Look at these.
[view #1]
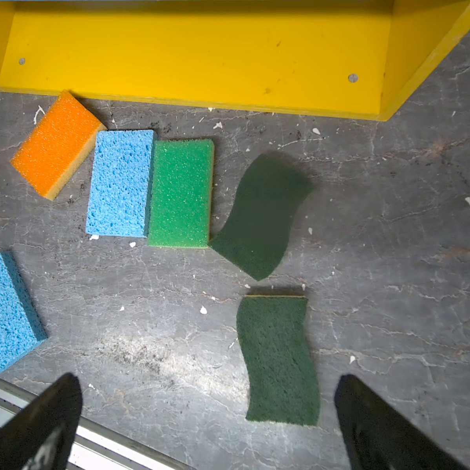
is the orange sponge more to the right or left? Left
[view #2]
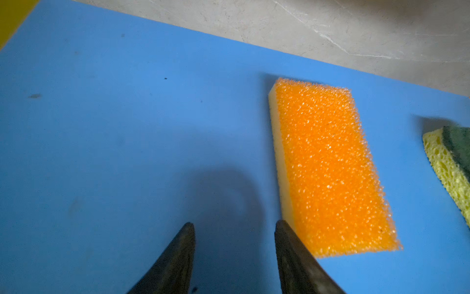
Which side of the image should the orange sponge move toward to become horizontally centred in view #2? Left
